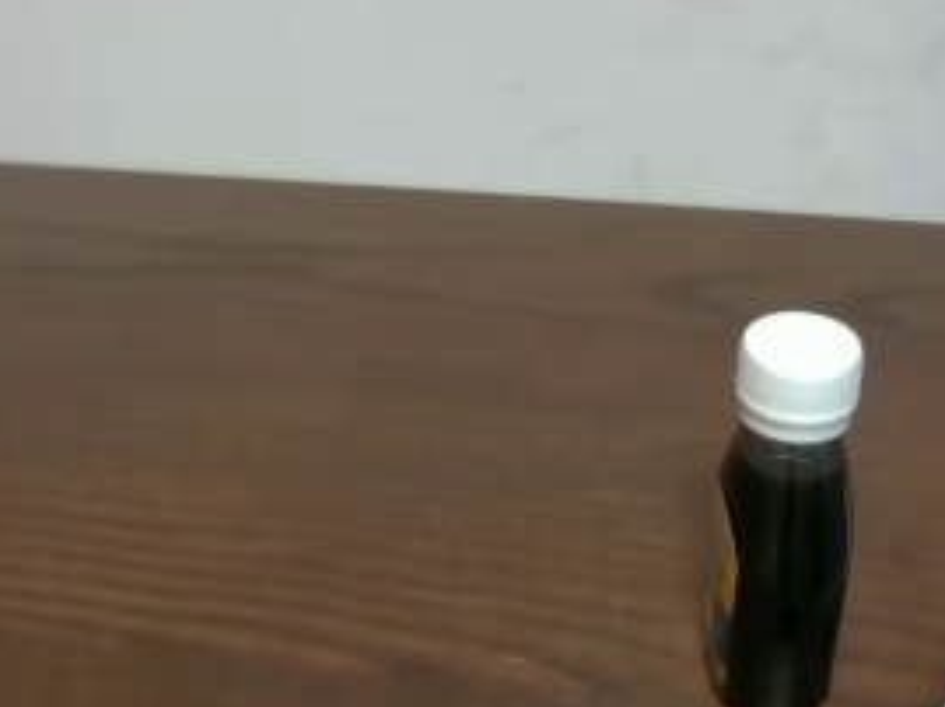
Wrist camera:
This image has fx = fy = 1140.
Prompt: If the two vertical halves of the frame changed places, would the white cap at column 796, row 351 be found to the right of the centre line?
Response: no

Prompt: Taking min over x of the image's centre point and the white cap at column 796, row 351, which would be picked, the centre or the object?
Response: the centre

